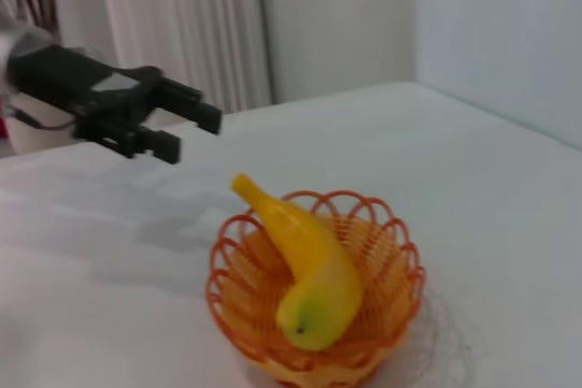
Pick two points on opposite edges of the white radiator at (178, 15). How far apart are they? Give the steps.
Actual size ≈ 38.0 cm
Opposite edges: (111, 23), (260, 6)
Size in pixels = √((260 - 111)² + (23 - 6)²) = 150 px
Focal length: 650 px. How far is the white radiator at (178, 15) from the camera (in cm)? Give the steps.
Distance from the camera = focal length · actual size / size in pixels = 650 · 38.0 / 150 = 164.7 cm
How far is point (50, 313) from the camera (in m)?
0.44
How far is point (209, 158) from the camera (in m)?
0.67
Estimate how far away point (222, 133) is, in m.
0.74
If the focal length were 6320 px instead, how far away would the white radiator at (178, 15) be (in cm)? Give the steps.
Distance from the camera = focal length · actual size / size in pixels = 6320 · 38.0 / 150 = 1601.1 cm
